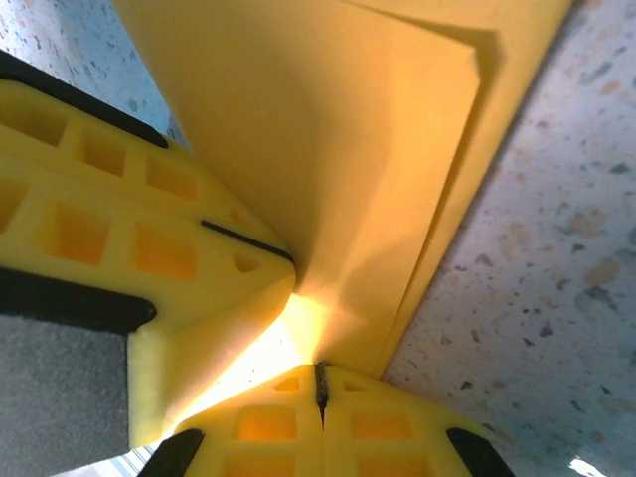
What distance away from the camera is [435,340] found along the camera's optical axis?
0.230ft

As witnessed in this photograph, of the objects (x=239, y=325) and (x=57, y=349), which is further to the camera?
(x=239, y=325)

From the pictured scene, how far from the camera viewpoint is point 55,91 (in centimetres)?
6.7

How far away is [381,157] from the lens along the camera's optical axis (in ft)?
0.197

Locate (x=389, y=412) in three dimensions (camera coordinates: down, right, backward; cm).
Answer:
(3.1, 1.3, -7.0)

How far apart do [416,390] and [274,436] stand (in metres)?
0.029

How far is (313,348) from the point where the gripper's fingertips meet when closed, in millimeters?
11

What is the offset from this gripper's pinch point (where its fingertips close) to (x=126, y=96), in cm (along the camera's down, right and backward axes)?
(-7.1, -5.0, -0.5)

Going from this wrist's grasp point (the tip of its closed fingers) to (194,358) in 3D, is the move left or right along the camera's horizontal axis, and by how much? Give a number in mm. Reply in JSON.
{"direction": "left", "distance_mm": 20}

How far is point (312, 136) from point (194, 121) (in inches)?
1.21

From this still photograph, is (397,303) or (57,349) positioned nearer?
(57,349)

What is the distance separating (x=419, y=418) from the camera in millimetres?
66

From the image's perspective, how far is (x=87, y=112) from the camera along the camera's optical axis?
0.070 metres

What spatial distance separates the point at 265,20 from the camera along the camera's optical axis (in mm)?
61

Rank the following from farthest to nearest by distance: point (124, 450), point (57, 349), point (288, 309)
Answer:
1. point (288, 309)
2. point (124, 450)
3. point (57, 349)

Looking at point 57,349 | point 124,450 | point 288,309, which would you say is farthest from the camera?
point 288,309

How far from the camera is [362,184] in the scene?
0.209 feet

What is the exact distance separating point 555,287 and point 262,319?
0.161 feet

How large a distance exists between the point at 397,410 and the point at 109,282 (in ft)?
0.170

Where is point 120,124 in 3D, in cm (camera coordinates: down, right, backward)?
(-2.2, -3.8, -7.3)

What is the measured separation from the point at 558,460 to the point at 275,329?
0.063 metres

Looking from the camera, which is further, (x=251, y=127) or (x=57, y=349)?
(x=251, y=127)

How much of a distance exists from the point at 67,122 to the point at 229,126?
0.090 ft

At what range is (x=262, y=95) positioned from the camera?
0.068 metres

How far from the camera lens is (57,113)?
0.064 m

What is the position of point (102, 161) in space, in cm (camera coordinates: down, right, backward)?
(-1.5, -3.9, -6.9)
